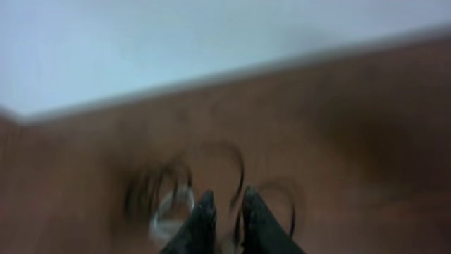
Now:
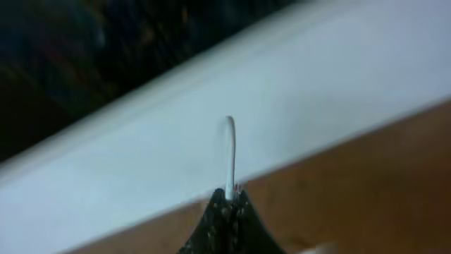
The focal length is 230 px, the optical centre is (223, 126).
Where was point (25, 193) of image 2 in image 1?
[17, 30]
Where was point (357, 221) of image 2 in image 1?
[442, 140]
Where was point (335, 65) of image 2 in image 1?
out of view
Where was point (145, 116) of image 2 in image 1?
out of view
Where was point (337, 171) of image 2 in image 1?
[427, 77]
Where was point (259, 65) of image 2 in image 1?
out of view
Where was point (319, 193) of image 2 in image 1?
[391, 100]
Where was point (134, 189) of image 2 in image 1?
[151, 54]
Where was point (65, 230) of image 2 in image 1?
[71, 92]
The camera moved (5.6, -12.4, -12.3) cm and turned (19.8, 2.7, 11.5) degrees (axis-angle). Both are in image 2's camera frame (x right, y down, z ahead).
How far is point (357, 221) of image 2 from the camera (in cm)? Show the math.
Match in image 1: (442, 140)
Lens distortion: small
With the camera's turn undone = (442, 140) rotated by (-19.8, -2.7, -11.5) degrees = (438, 177)
Disparity in x = 438 − 357 = 81 px
Pixels from centre = 438 − 223 = 215 px
Depth = (focal length × move right − pixels from centre × move ahead) ÷ disparity = (230 × 5.6 − 215 × (-12.3)) ÷ 81 = (1288 − (-2644.5)) ÷ 81 = 3932.5 ÷ 81 = 48.5 cm
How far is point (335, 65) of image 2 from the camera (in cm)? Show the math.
Match in image 1: out of view, so can't triangulate
Estimated depth ≈ 50.2 cm
